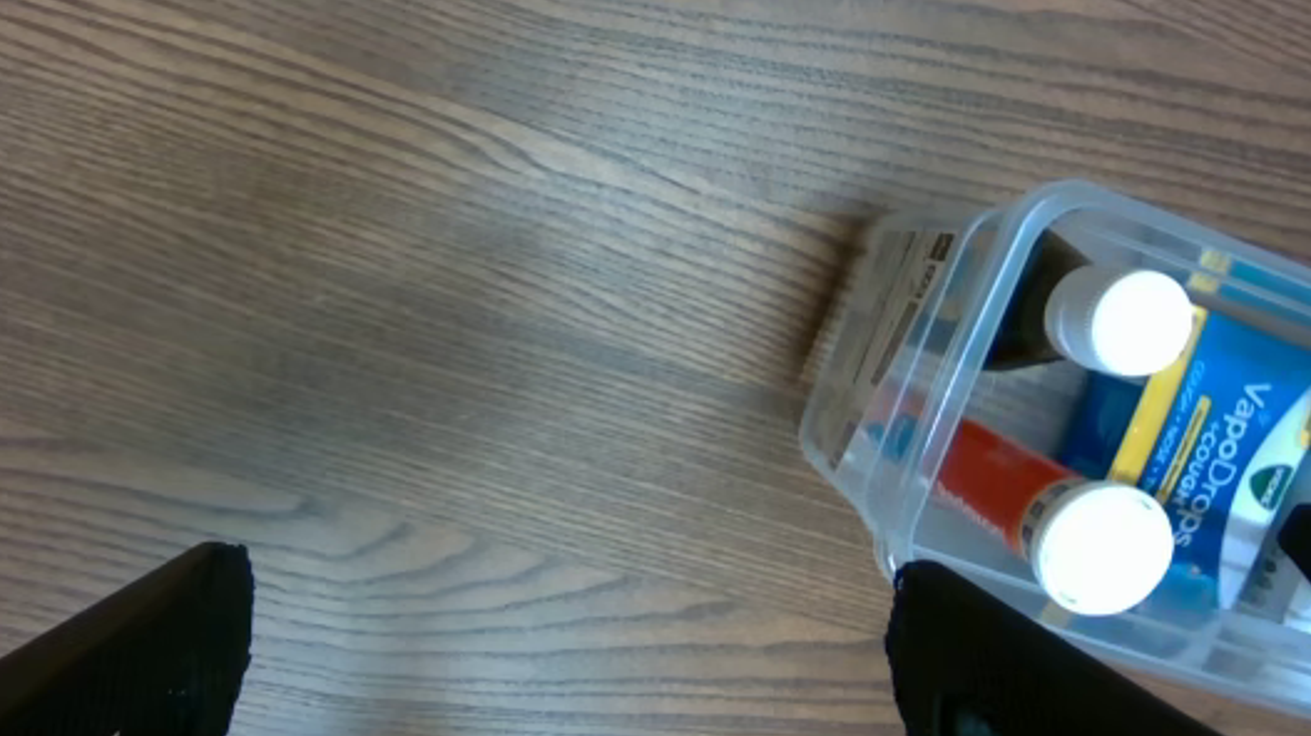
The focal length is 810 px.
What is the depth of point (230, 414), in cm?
30.4
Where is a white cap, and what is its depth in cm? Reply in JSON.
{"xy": [1120, 312], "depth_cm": 21.4}
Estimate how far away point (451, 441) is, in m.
0.32
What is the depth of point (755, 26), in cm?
30.6
